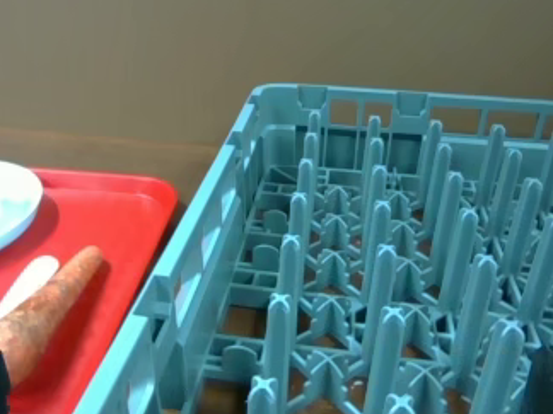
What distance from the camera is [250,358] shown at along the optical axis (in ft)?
1.08

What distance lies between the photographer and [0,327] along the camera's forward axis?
0.32 metres

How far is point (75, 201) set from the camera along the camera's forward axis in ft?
1.70

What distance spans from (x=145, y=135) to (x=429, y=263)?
375mm

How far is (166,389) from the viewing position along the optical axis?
0.935 ft

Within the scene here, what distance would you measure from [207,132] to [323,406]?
1.283 feet

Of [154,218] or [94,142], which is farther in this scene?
[94,142]

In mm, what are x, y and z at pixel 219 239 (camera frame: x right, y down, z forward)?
(-37, 21, 359)

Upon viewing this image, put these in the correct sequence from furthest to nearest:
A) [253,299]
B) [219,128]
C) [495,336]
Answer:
[219,128]
[253,299]
[495,336]

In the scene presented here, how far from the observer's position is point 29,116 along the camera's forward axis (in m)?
0.66

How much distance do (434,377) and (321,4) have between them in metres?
0.38

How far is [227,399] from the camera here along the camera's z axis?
1.070 ft

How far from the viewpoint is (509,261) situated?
0.42 m

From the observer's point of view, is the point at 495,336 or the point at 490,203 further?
the point at 490,203

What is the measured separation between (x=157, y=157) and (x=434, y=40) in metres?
0.32

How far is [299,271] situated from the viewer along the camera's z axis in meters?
0.39

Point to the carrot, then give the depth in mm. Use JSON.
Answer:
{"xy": [40, 310], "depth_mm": 341}

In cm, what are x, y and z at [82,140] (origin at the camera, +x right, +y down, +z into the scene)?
(-23.1, -8.0, 65.1)
